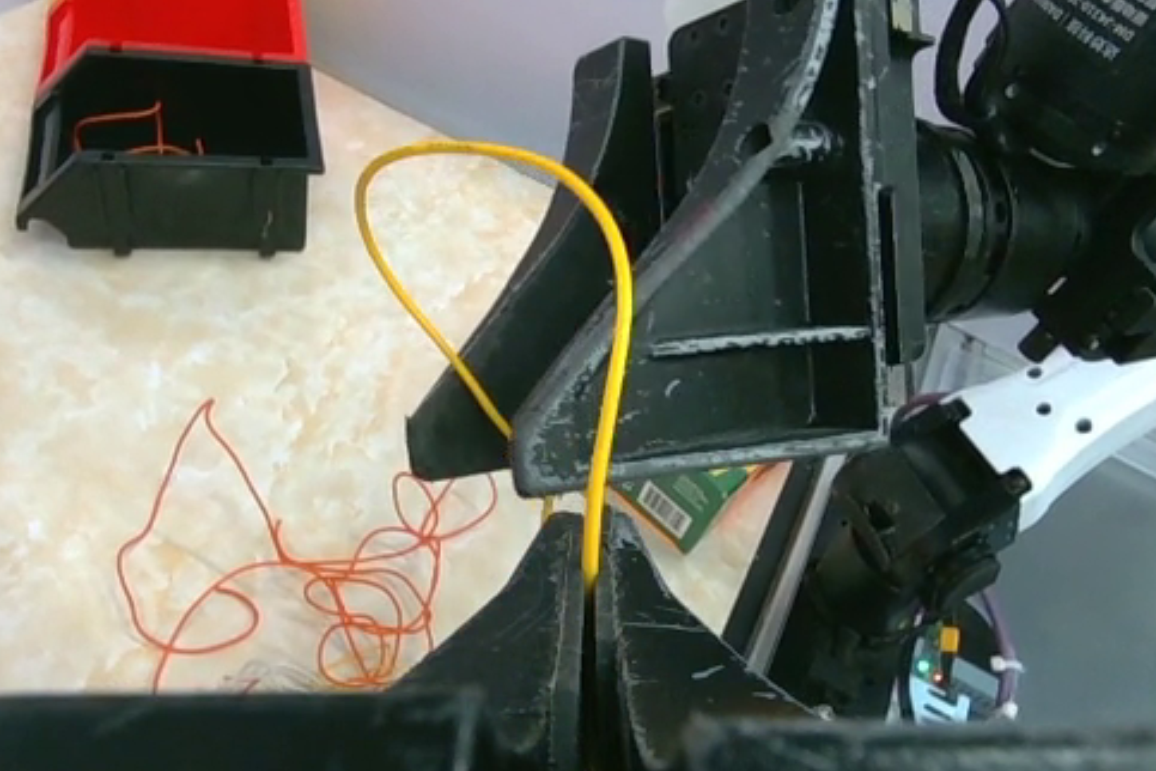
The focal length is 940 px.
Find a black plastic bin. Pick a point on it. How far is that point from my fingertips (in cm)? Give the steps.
Where the fingertips would meet: at (592, 536), depth ≈ 14.9 cm
Black plastic bin: at (125, 185), depth ≈ 55.8 cm
Forward = object depth - fingertip depth = 55.8 - 14.9 = 40.9 cm
Right of the fingertips ≈ -27.8 cm
Down from the fingertips ≈ -15.7 cm
Distance = √(forward² + right² + down²) = √(40.9² + (-27.8)² + (-15.7)²) = 51.9 cm
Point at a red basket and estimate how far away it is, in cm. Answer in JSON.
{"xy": [130, 5], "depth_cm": 69.7}
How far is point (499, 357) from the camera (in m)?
0.20
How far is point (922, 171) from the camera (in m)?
0.23
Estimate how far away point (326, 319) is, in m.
0.61
